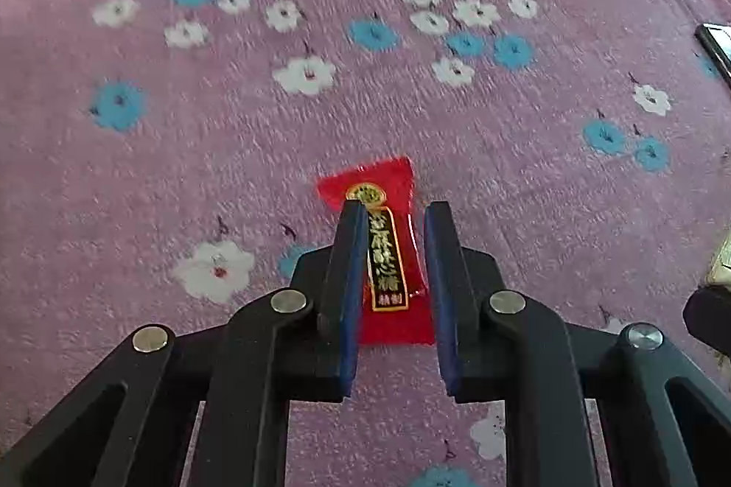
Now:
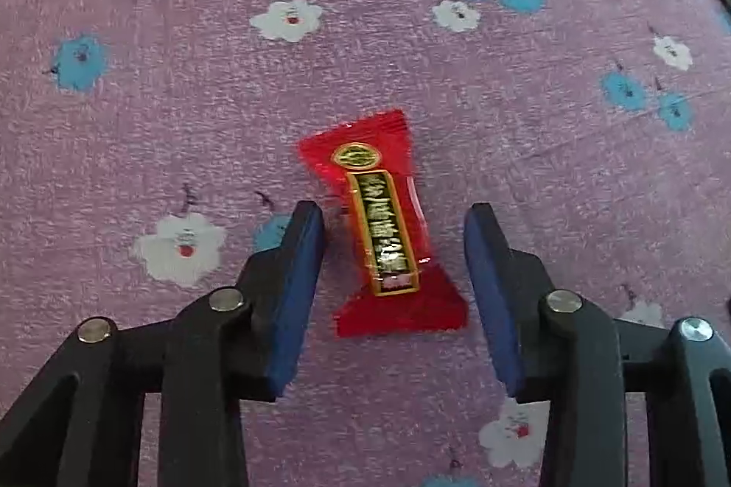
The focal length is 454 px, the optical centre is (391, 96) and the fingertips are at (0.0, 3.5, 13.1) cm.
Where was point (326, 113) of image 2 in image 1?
[339, 158]
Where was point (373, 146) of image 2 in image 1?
[379, 186]
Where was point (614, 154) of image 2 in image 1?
[593, 193]
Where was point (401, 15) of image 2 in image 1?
[405, 72]
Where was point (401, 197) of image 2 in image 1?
[400, 230]
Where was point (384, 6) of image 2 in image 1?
[389, 64]
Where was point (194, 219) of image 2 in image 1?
[226, 246]
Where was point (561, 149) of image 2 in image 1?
[545, 189]
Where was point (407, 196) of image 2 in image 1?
[406, 229]
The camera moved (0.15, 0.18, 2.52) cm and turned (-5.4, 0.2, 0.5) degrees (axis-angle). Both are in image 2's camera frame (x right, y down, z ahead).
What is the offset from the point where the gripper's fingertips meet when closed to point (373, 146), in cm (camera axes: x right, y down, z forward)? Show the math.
Same point in image 1: (379, 186)
Lens distortion: small
Corrected for the turn = (379, 186) rotated by (5.4, -0.2, -0.5) degrees = (378, 142)
Shift in x = 378 − 373 = 5 px, too small to triangulate
Depth ≈ 13.2 cm
Right of the camera = (x − centre x) × depth ÷ focal length = (373 − 391) × 13.2 ÷ 454 = -0.5 cm
Down from the camera = (y − centre y) × depth ÷ focal length = (146 − 96) × 13.2 ÷ 454 = 1.5 cm
Offset = (right, down, depth) − fingertips = (-0.5, 1.5, 13.2) − (0.0, 3.5, 13.1) = (-0.5, -2.0, 0.1) cm
Between the fingers? no
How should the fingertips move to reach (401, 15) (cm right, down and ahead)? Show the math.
Same point in image 1: (405, 72)
Lens distortion: small
Corrected for the turn = (405, 72) rotated by (5.4, -0.2, -0.5) degrees = (403, 29)
Shift in y = 29 − 15 = 14 px
Pixels from centre = 29 − 96 = -67 px
Depth = (focal length × move down − pixels from centre × move ahead) ÷ shift = (454 × 0.18 − (-67) × 2.52) ÷ 14 = (81.72 − (-168.84)) ÷ 14 = 250.56 ÷ 14 = 17.9 cm
Right of the camera = (x − centre x) × depth ÷ focal length = (401 − 391) × 17.9 ÷ 454 = 0.4 cm
Down from the camera = (y − centre y) × depth ÷ focal length = (15 − 96) × 17.9 ÷ 454 = -3.2 cm
Offset = (right, down, depth) − fingertips = (0.4, -3.2, 17.9) − (0.0, 3.5, 13.1) = (0.4, -6.7, 4.8) cm
Between the fingers? no
